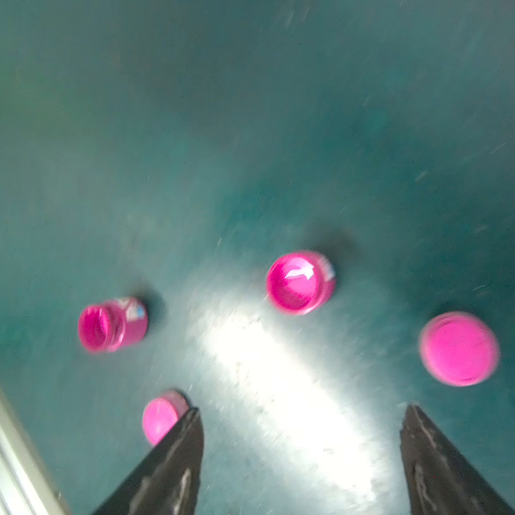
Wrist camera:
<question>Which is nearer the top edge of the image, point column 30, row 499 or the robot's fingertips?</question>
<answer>the robot's fingertips</answer>
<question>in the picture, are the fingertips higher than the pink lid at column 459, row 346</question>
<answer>no</answer>
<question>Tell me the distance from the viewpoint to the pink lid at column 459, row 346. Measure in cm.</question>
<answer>15.2</answer>
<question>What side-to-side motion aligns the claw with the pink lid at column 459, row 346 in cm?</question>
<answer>right by 8.3</answer>
